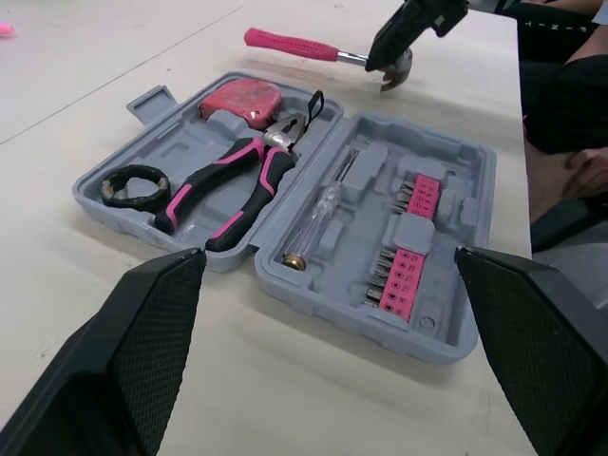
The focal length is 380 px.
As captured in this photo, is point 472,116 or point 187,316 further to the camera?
point 472,116

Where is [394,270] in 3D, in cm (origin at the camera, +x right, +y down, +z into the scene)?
(5.2, 2.4, 20.9)

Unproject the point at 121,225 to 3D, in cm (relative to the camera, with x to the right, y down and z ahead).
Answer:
(-10.9, -0.1, 22.5)

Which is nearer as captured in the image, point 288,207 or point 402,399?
point 402,399

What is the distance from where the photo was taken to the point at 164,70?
40.5 cm

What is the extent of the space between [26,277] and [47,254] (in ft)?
0.060

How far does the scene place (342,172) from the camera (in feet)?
0.900

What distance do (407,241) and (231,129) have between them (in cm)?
16.3

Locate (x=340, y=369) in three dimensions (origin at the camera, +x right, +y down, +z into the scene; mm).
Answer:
(19, 72, 188)

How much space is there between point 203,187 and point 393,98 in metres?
0.244

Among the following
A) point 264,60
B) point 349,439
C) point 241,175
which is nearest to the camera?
point 349,439

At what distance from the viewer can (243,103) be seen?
1.025ft

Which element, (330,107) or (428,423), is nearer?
(428,423)

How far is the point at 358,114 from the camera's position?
0.318m

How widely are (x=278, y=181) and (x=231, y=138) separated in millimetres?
69

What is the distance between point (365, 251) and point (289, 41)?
0.263 meters

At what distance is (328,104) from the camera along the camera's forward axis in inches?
12.97

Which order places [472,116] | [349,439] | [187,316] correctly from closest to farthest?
[187,316] < [349,439] < [472,116]

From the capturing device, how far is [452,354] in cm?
17.2

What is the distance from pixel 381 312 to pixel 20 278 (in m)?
0.204

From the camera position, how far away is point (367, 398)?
0.182 meters

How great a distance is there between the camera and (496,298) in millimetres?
82

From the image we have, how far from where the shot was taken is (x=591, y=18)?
1.115m
